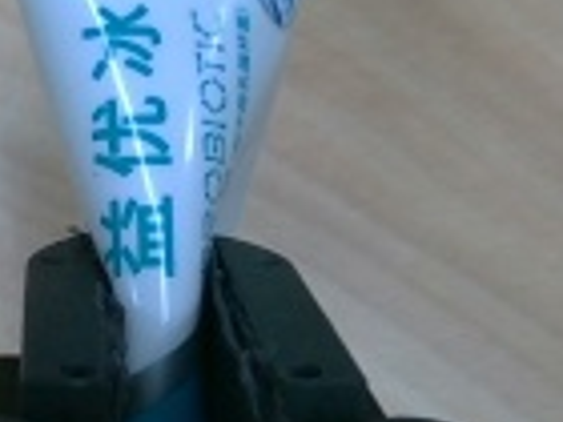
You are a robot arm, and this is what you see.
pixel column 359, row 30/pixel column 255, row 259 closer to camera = pixel column 255, row 259
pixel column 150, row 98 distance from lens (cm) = 8.6
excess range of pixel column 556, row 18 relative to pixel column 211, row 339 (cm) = 10.2
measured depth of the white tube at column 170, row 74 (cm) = 8.6
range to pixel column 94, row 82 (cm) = 8.5
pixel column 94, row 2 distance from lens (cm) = 8.3
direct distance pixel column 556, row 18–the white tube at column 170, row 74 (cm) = 12.9
